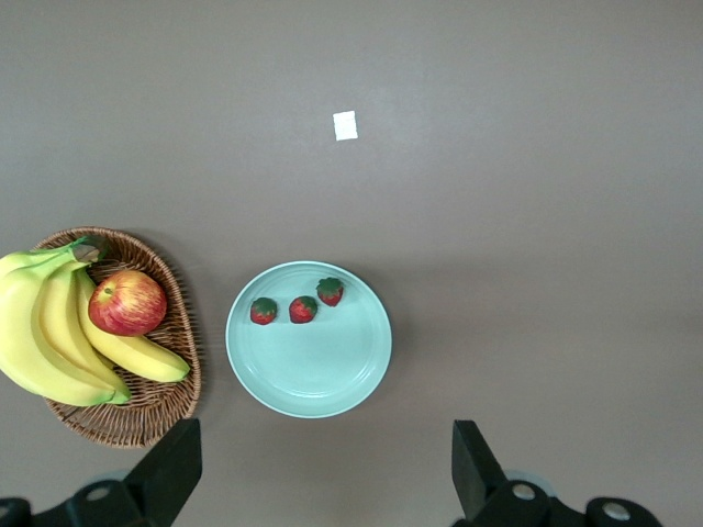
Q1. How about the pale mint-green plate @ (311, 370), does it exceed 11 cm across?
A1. yes

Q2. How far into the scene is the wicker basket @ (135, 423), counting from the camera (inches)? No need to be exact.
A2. 21 in

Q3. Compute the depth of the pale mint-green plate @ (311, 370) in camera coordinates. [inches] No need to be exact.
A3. 21 in

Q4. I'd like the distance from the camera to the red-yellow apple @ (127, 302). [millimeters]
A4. 452 mm

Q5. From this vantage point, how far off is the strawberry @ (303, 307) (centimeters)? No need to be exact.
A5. 49 cm

